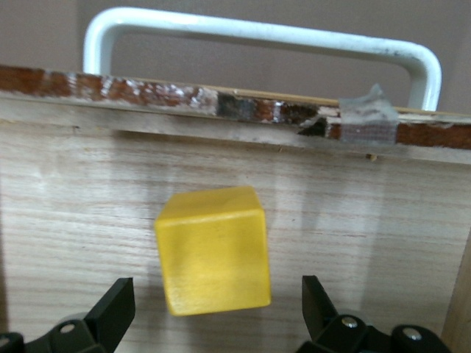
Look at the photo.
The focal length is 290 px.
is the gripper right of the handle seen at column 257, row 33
No

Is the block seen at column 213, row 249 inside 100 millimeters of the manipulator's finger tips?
Yes

